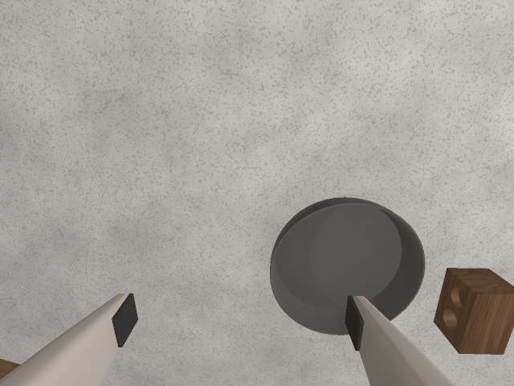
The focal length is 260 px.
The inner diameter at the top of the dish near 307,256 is 12.6 cm.
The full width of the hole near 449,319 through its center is 1.8 cm.
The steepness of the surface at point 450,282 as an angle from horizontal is 89 degrees.
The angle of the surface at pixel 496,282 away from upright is 0 degrees.
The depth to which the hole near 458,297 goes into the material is 0.7 cm.
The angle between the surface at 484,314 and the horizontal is 0 degrees.
